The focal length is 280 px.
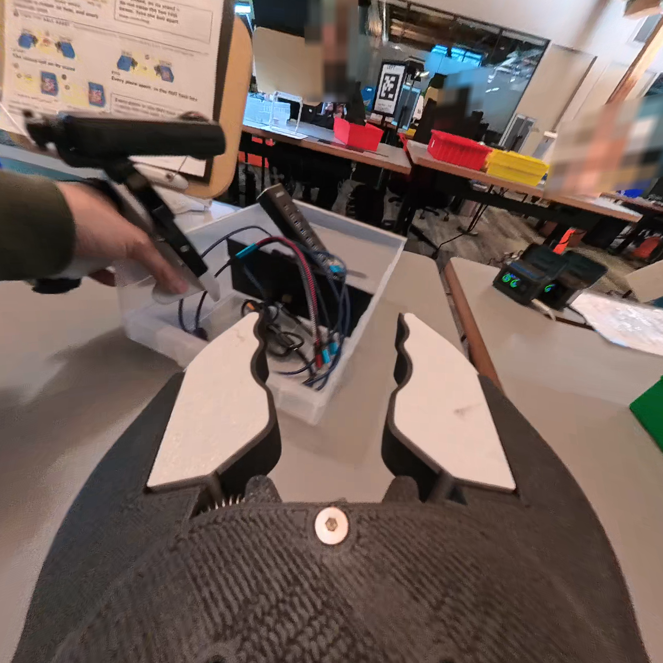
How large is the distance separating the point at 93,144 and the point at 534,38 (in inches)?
304.15

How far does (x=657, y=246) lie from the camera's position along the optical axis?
12.174ft

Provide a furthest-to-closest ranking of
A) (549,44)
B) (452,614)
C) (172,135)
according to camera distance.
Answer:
(549,44) → (172,135) → (452,614)

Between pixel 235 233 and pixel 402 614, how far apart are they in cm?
37.5

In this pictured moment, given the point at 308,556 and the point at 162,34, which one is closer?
the point at 308,556

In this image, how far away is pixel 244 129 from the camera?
1.412 metres

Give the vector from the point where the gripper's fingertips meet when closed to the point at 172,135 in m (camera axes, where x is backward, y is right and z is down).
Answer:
(-0.076, -0.126, -0.147)

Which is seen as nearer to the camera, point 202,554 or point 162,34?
point 202,554

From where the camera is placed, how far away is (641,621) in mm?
191

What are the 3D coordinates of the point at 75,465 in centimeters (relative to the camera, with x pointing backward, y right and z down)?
(-20.5, -18.8, 9.9)

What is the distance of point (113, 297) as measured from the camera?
1.122 feet

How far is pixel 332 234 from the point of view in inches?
17.68

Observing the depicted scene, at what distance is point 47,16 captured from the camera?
1.208 feet

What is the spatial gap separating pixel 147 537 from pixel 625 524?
37.0cm

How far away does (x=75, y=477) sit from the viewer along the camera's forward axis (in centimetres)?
20.0

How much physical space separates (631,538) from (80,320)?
563 mm

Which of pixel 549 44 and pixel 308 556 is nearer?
pixel 308 556

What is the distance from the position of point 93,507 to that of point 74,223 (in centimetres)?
21.5

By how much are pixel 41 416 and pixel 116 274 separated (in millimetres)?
128

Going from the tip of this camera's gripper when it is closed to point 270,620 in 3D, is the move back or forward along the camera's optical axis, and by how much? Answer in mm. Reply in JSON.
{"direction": "back", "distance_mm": 105}

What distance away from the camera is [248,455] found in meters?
0.067

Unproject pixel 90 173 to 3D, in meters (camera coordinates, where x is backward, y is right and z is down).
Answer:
(-0.568, -0.491, -0.323)

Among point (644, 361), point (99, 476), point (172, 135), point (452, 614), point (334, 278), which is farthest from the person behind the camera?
point (644, 361)

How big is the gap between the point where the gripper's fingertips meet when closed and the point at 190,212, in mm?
549

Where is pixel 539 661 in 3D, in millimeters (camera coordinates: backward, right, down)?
(-37, 28, 44)

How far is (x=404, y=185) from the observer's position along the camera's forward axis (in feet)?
6.437

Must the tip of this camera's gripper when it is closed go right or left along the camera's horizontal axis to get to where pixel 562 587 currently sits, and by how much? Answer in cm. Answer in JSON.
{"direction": "right", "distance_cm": 3.8}
